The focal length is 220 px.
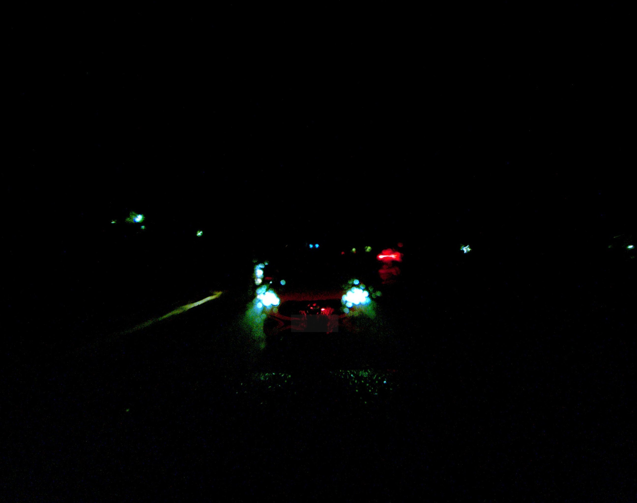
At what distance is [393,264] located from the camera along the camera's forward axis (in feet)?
62.2

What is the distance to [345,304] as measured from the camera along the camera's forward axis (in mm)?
3320

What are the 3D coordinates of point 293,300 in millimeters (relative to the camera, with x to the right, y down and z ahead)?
(-412, 727, 3466)

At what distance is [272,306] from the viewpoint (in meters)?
3.44

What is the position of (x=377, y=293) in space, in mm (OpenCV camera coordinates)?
(2261, 1531, 8724)

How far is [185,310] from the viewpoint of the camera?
653cm

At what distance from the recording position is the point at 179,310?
6.41 metres

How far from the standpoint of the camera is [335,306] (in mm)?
3318

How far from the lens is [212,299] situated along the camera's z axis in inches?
319

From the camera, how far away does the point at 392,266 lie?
2209 cm

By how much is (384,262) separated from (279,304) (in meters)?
17.0

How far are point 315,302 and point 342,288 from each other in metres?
0.69

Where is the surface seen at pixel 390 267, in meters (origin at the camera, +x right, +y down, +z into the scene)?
(6.04, 1.14, 19.02)

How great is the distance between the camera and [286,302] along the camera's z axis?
3425mm
